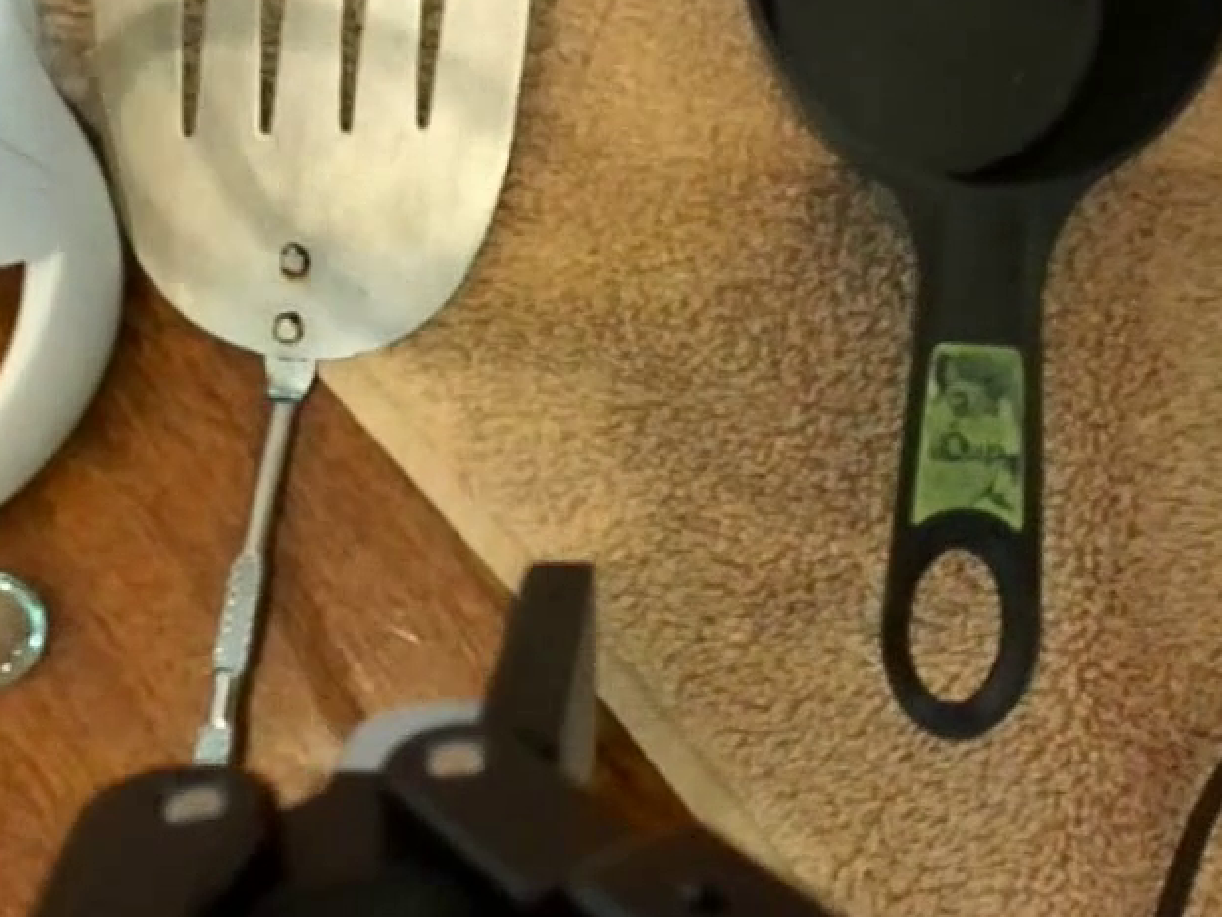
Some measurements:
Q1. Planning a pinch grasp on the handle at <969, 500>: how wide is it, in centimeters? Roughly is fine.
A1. 2 cm

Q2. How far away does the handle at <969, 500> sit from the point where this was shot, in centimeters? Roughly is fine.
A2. 21 cm

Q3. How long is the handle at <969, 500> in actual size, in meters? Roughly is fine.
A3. 0.08 m

